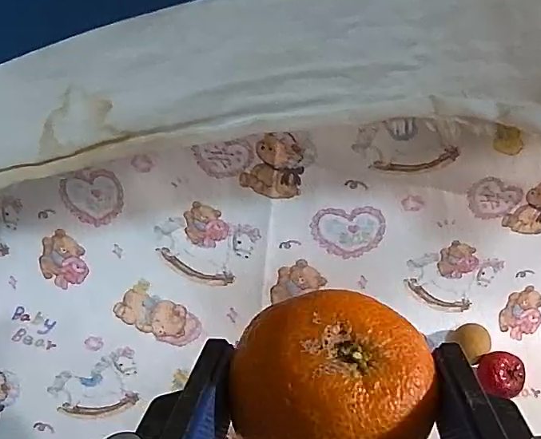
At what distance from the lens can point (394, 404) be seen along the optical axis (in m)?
0.09

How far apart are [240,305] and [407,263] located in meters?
0.09

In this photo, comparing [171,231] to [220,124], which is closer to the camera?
[220,124]

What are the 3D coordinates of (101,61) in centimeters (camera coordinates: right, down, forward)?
(-5.4, -4.9, 14.1)

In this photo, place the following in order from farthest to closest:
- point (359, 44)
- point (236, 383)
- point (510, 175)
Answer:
1. point (510, 175)
2. point (359, 44)
3. point (236, 383)

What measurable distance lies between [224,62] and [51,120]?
2.41 inches

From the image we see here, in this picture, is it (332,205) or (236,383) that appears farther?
(332,205)

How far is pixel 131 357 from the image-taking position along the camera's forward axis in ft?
0.79

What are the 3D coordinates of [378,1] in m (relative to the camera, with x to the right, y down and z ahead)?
(0.028, -0.060, 0.123)

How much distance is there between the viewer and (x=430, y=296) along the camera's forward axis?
0.26 m

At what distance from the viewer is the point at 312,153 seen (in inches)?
8.51

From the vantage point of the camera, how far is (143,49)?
5.45 inches

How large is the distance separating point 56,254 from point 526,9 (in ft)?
0.81

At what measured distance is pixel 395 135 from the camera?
0.20 m

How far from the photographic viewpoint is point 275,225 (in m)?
0.24

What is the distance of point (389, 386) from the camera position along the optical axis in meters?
0.09

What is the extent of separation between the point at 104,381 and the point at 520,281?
229 millimetres

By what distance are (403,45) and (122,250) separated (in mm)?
183

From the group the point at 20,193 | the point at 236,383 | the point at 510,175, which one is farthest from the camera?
the point at 20,193

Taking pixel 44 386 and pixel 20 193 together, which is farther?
pixel 20 193

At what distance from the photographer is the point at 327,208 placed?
234 mm

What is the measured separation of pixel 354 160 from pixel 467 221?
67 mm

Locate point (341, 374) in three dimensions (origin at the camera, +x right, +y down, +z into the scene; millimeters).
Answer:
(14, 31, 93)
